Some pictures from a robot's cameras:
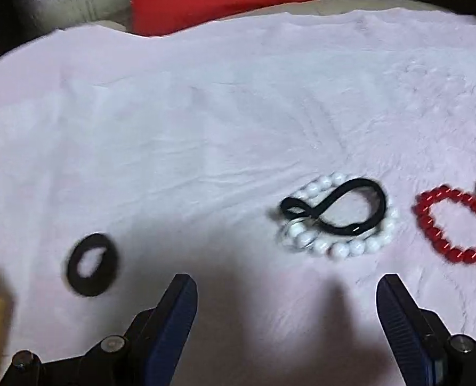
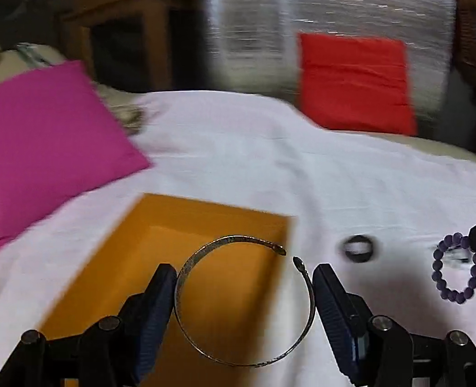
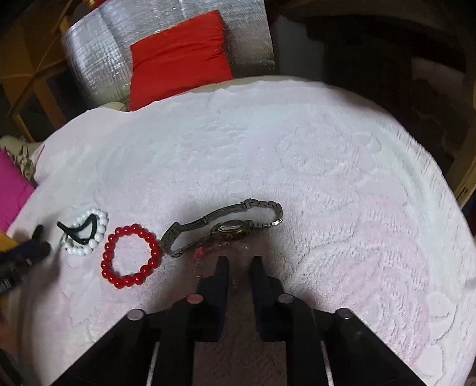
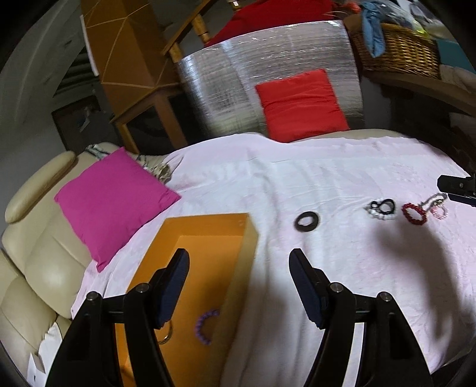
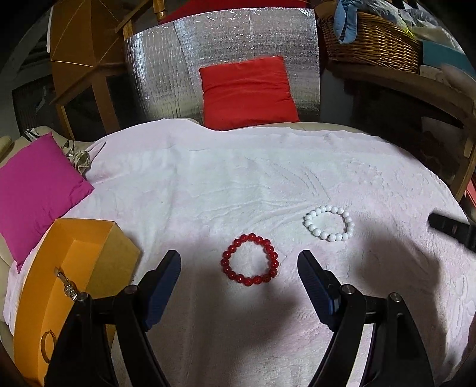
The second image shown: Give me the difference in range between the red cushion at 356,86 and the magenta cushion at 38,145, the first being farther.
36.8 centimetres.
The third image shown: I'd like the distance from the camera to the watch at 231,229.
13.7 centimetres.
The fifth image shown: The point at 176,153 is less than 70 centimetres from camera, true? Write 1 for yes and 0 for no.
1
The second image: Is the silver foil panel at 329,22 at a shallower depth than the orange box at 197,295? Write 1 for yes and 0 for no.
0
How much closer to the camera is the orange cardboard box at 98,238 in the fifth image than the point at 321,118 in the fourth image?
50.4 centimetres.
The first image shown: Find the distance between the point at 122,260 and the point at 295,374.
12.5 centimetres.
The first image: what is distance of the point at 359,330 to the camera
13.9 centimetres.
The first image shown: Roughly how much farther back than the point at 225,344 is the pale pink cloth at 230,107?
13.7 centimetres.
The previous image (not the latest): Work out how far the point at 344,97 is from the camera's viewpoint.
77.6 centimetres.
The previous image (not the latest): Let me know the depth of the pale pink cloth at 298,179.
44.4 centimetres.
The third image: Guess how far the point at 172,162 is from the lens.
21.5 centimetres.
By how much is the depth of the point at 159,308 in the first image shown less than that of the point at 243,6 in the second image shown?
79.3 centimetres.
